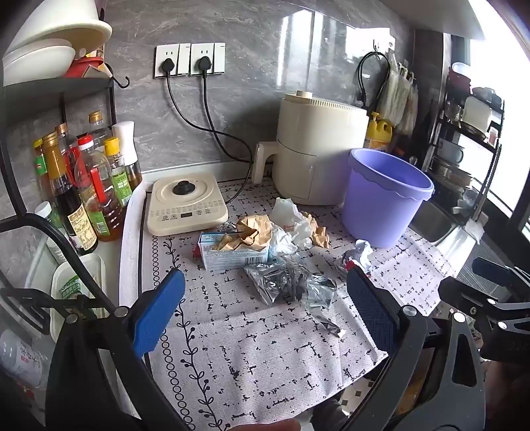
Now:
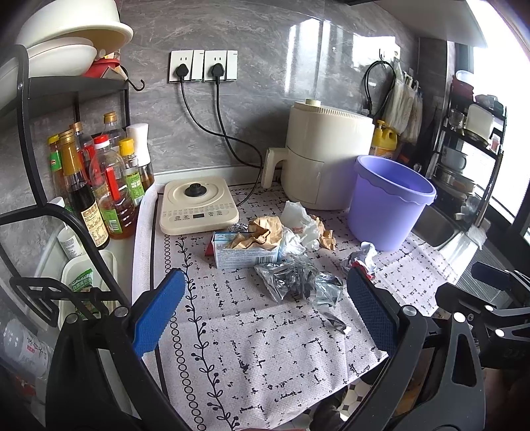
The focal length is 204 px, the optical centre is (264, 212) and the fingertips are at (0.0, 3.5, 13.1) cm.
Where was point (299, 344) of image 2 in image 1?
[291, 349]
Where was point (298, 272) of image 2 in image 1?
[290, 273]
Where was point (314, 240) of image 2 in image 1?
[307, 238]
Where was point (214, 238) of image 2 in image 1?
[201, 239]
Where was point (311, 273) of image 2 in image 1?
[302, 275]
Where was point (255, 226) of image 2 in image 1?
[243, 226]
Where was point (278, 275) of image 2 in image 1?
[268, 277]
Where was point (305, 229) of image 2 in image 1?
[297, 227]
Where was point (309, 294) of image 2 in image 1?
[301, 297]
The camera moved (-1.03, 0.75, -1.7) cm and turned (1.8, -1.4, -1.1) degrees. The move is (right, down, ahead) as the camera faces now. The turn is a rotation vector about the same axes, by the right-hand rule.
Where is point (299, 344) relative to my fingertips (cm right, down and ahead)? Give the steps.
Match in image 1: (291, 349)
Lens distortion: too large to triangulate
Estimated depth ≈ 23.3 cm
Right of the camera ≈ 4.8 cm
Down from the camera ≈ 18.0 cm
Offset = (right, down, depth) - fingertips = (4.8, 18.0, 23.3) - (0.0, 3.5, 13.1) = (4.8, 14.5, 10.2) cm
Between the fingers? no
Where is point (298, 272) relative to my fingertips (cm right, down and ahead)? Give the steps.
Match in image 1: (290, 273)
Lens distortion: small
Without the rotation = (290, 273) rotated by (-1.8, 1.4, 1.1) degrees = (294, 281)
Parallax in y = 281 - 272 = 9 px, too small to triangulate
Estimated depth ≈ 30.0 cm
Right of the camera ≈ 5.3 cm
Down from the camera ≈ 9.1 cm
Offset = (right, down, depth) - fingertips = (5.3, 9.1, 30.0) - (0.0, 3.5, 13.1) = (5.3, 5.6, 16.9) cm
Between the fingers? no
